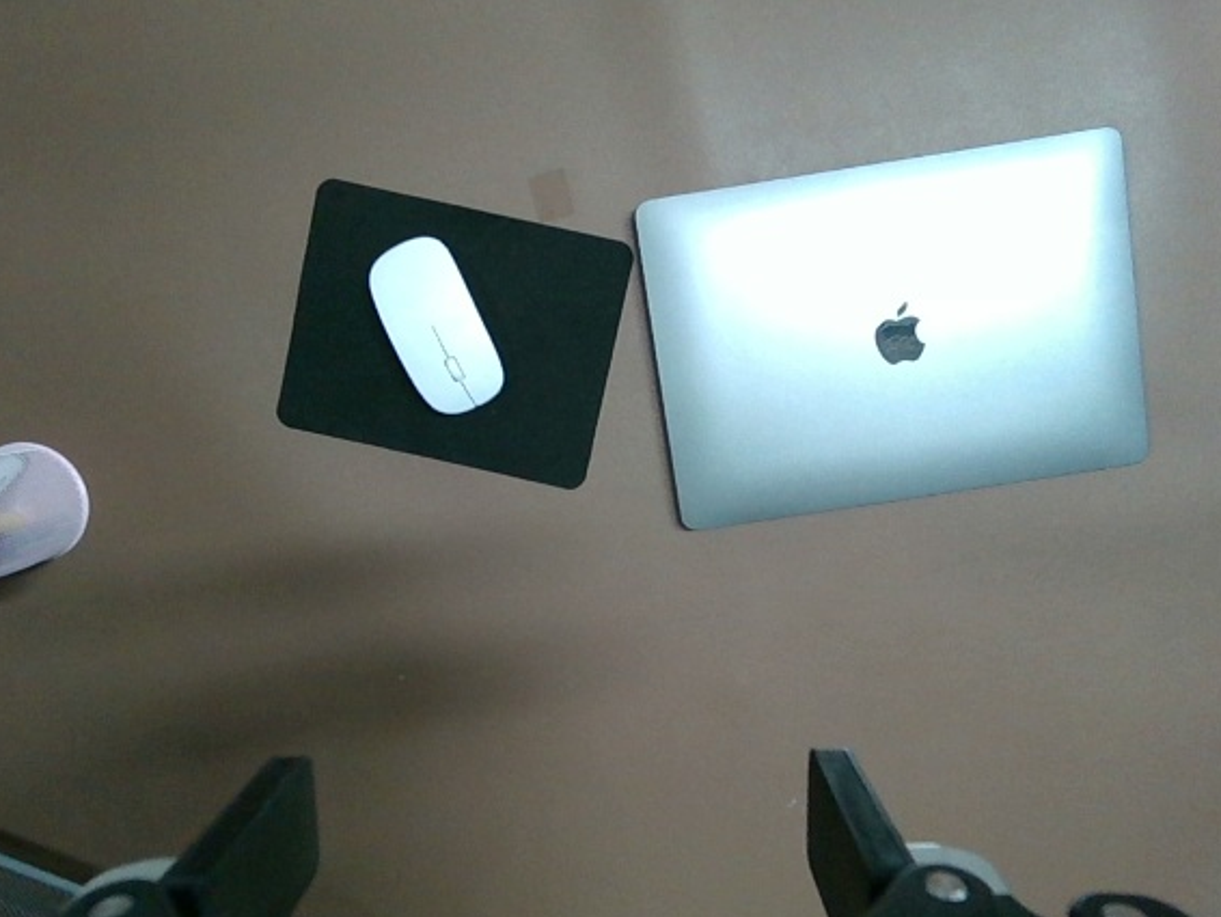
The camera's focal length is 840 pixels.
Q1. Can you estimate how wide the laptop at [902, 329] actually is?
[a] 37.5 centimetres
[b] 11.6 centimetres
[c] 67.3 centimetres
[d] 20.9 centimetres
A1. d

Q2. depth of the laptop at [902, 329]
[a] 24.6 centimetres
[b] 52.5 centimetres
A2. b

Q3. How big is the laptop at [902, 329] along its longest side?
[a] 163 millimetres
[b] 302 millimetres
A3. b

